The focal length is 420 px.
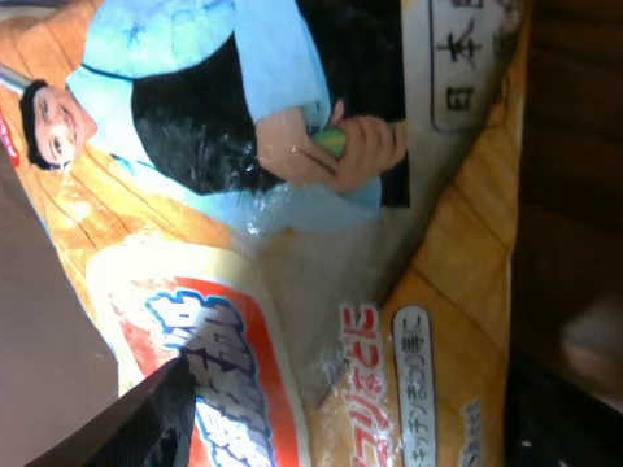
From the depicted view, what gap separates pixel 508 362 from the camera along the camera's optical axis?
0.079 m

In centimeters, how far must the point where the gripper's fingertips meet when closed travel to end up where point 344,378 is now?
2.2

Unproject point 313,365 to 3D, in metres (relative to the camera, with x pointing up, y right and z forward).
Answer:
(-0.024, 0.000, 0.076)

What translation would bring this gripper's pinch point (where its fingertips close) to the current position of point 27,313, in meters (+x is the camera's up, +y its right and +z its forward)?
(-0.002, -0.132, 0.100)

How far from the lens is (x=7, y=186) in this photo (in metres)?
0.170

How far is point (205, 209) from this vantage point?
0.073 m

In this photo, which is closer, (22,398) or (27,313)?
(27,313)

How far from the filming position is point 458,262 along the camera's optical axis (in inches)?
2.59

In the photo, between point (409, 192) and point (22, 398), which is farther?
point (22, 398)

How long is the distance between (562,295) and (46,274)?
0.185 meters

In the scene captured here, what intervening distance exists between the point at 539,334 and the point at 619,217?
0.095ft

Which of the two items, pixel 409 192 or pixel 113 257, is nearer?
pixel 409 192

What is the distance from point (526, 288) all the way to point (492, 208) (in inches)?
1.20

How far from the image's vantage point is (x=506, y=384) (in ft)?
0.260

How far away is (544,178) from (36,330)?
0.699 ft

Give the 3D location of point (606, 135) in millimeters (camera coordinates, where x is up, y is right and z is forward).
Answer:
(17, 52, 71)

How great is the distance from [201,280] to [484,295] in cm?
4.9

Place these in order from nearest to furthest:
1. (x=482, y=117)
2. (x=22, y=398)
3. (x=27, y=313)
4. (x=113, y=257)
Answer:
(x=482, y=117)
(x=113, y=257)
(x=27, y=313)
(x=22, y=398)

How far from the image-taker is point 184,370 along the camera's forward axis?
88 mm

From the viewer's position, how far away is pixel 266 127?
6.6cm

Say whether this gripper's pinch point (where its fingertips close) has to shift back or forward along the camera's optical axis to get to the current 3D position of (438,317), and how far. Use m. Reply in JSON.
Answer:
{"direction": "back", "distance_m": 0.027}

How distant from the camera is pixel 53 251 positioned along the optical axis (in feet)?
0.551

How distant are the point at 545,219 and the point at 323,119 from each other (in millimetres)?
49

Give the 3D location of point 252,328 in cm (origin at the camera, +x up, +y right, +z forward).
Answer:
(-1.7, -1.1, 7.7)

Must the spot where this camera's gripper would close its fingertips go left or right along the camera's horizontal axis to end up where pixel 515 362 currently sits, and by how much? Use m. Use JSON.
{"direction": "right", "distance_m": 0.035}

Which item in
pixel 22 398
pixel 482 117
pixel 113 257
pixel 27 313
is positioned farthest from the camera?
pixel 22 398

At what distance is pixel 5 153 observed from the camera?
0.163 metres
